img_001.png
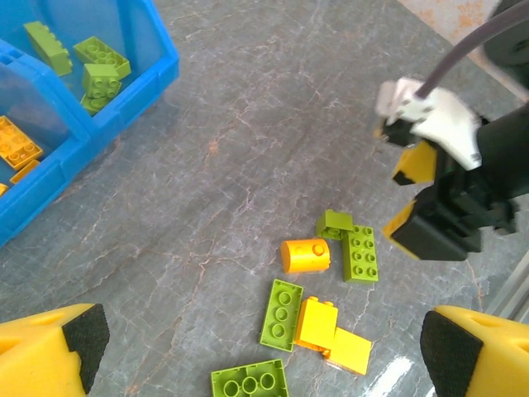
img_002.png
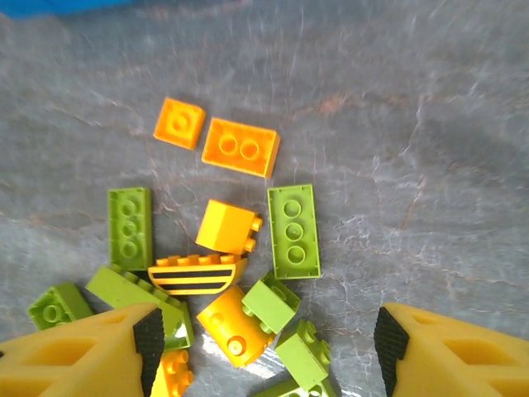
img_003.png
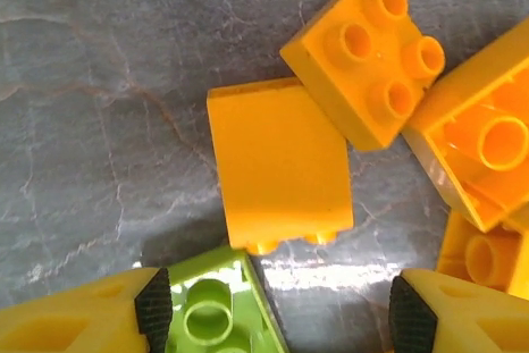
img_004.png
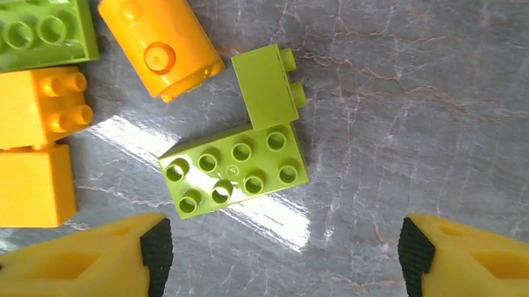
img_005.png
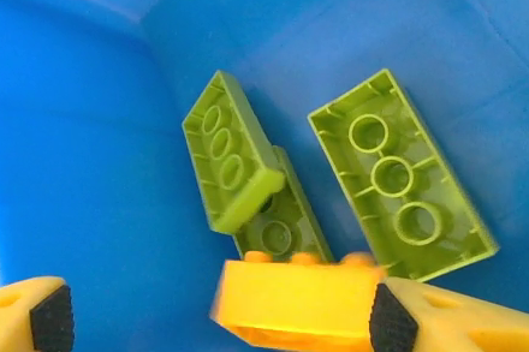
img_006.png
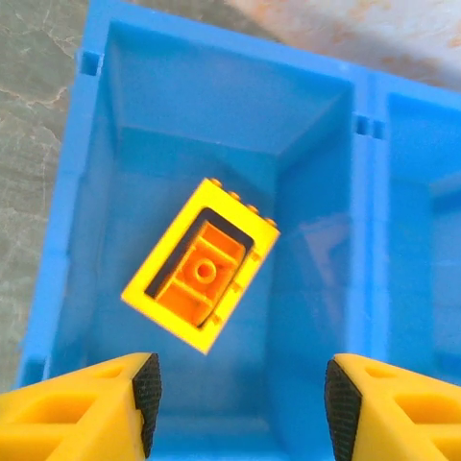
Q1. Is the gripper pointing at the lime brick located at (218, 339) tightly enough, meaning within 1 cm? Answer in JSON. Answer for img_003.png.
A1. {"answer": false}

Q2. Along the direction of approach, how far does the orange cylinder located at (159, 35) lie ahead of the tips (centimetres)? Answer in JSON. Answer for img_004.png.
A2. {"answer_cm": 7}

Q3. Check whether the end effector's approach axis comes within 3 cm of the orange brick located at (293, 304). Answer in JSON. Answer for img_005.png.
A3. {"answer": false}

